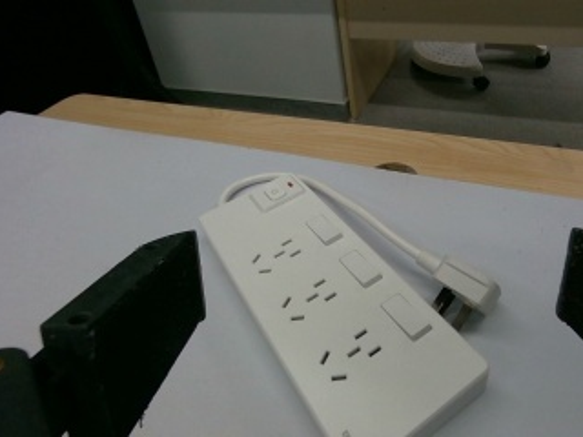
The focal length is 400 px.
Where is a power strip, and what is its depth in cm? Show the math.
Position in the image: (343, 319)
Opposite edges: (270, 345), (427, 252)
Span in pixels = √((427 − 270)² + (345 − 252)²) = 182 px
Real span ≈ 11.1 cm
Distance = focal length × real span / span in pixels = 400 × 11.1 / 182 = 24.4 cm
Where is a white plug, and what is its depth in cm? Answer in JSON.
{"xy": [461, 295], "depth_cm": 22.5}
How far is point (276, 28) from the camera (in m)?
1.46
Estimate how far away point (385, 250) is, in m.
0.29
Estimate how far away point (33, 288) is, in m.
0.30
